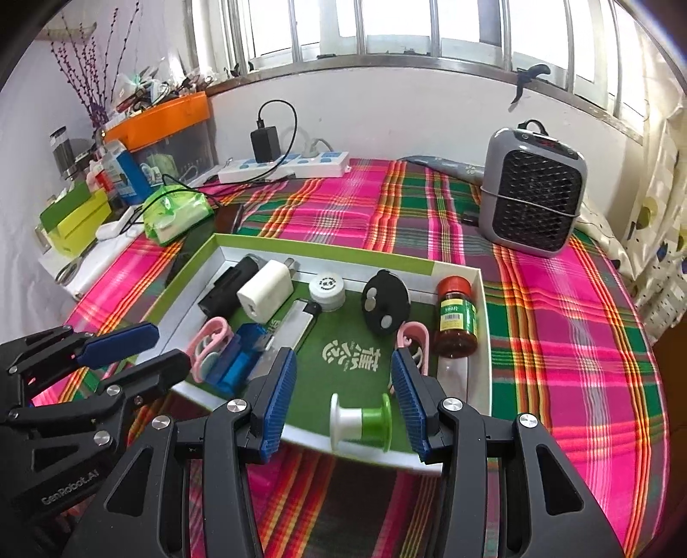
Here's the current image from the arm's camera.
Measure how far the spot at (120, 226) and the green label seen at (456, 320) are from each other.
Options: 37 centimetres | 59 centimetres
59 centimetres
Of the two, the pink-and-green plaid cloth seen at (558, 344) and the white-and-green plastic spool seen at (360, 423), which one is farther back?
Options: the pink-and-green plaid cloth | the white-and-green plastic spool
the pink-and-green plaid cloth
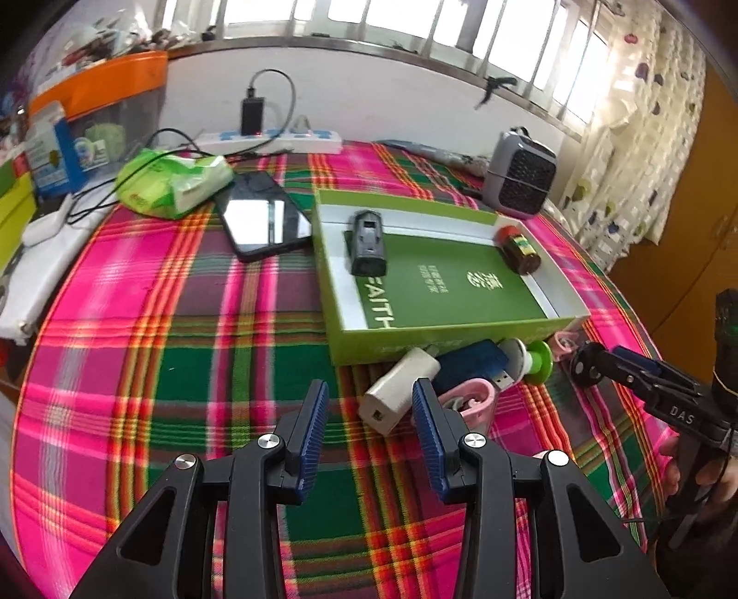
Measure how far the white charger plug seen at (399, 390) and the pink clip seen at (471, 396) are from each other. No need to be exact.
5 centimetres
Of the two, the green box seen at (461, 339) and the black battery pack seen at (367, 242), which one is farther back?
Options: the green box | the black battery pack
the black battery pack
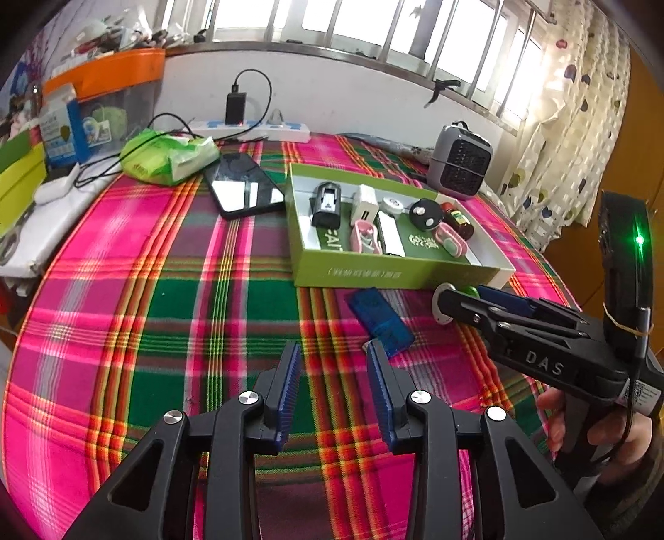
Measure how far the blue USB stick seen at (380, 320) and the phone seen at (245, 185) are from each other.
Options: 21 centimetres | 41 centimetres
21 centimetres
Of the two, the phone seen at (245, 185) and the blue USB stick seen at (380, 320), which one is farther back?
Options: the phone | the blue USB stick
the phone
